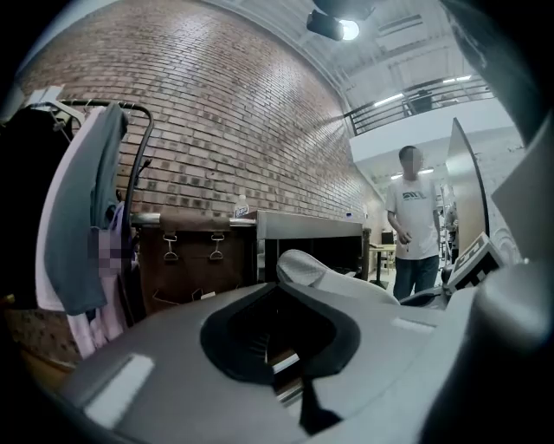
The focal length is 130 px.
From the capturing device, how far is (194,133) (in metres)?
0.64

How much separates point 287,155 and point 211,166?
71.0cm

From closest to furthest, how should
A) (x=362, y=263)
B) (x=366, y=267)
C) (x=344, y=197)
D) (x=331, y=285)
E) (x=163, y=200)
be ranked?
(x=331, y=285), (x=163, y=200), (x=362, y=263), (x=366, y=267), (x=344, y=197)

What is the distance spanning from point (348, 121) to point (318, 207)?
3.15m

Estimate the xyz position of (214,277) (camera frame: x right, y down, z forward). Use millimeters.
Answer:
(-159, 146, 296)

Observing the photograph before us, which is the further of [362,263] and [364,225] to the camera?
[364,225]

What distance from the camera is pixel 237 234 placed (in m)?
0.35

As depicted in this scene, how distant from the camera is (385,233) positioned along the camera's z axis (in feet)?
12.01

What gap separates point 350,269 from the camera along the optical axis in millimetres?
799

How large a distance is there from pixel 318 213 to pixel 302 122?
3.703ft

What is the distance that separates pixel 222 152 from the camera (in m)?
0.75

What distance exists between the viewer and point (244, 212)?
58.0 cm

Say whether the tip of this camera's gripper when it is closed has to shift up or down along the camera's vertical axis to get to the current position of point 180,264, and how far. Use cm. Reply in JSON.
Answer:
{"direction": "down", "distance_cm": 4.9}

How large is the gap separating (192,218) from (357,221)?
8.581 ft

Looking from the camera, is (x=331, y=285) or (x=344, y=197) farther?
(x=344, y=197)

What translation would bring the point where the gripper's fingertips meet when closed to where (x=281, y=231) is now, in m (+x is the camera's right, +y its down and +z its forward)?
(0.006, -0.018, 0.274)

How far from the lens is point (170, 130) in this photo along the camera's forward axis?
54.1 centimetres

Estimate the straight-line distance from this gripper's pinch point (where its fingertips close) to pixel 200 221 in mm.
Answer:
239

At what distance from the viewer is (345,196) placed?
193.7 cm

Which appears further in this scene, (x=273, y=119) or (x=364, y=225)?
(x=364, y=225)

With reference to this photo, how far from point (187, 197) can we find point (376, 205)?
5.15 m

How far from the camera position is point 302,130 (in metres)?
1.34

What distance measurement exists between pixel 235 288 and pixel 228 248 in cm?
11.5

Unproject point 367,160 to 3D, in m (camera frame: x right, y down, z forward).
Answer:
(1.952, -1.264, 2.362)

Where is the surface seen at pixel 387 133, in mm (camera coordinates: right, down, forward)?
(2210, -1712, 1875)

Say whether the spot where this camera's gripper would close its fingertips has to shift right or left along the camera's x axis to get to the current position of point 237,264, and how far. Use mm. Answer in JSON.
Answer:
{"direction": "left", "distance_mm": 116}

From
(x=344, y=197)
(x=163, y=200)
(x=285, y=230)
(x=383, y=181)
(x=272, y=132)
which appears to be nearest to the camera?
(x=285, y=230)
